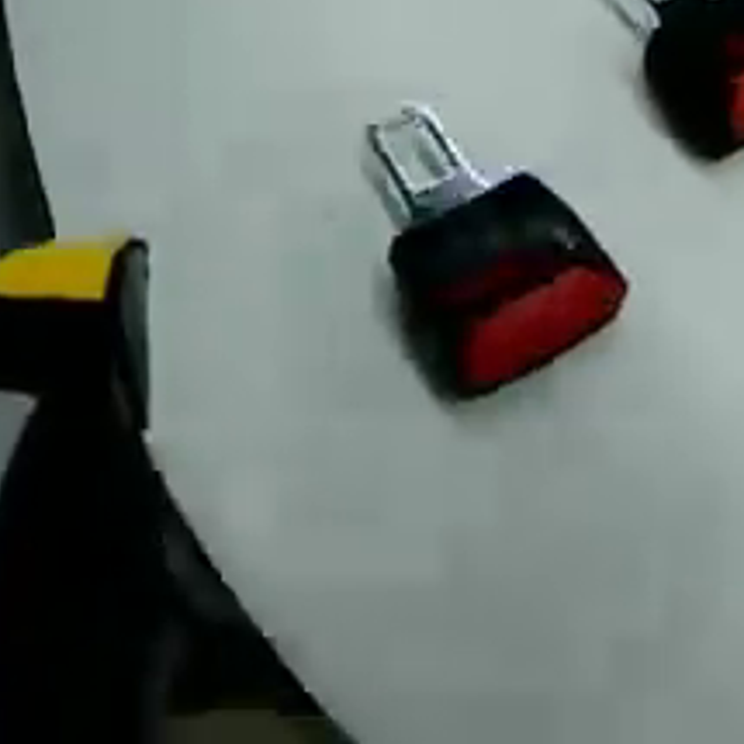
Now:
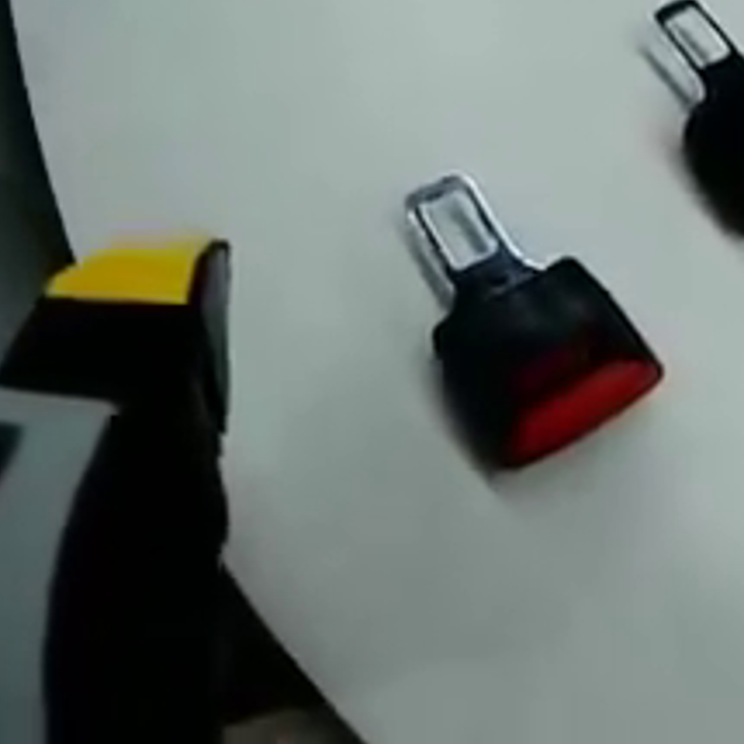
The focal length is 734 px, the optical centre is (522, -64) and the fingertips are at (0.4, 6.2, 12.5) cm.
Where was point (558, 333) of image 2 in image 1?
[518, 249]
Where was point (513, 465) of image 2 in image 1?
[473, 383]
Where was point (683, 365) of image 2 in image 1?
[647, 280]
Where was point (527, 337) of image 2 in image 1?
[486, 253]
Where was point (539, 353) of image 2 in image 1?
[498, 269]
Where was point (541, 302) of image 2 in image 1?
[500, 219]
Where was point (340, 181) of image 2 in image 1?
[304, 117]
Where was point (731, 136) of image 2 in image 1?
[687, 63]
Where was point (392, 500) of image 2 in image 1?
[346, 423]
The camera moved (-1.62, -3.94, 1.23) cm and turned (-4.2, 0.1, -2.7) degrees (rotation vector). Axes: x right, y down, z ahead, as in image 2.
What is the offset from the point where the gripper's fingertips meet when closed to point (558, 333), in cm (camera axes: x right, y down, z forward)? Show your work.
Match in image 1: (518, 249)
Lens distortion: too large to triangulate
Depth ~ 16.8 cm
Right of the camera ~ 0.9 cm
Down from the camera ~ 10.2 cm
From the fingertips = (right, down, depth) - fingertips = (0.9, 10.2, 16.8) - (0.4, 6.2, 12.5) = (0.5, 4.0, 4.3) cm
Would the fingertips close on that exact spot? no
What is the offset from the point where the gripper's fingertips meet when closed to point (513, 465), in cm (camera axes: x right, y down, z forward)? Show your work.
Match in image 1: (473, 383)
Lens distortion: too large to triangulate
Depth ~ 15.7 cm
Right of the camera ~ -0.2 cm
Down from the camera ~ 14.0 cm
From the fingertips = (right, down, depth) - fingertips = (-0.2, 14.0, 15.7) - (0.4, 6.2, 12.5) = (-0.6, 7.8, 3.2) cm
Would the fingertips close on that exact spot? no
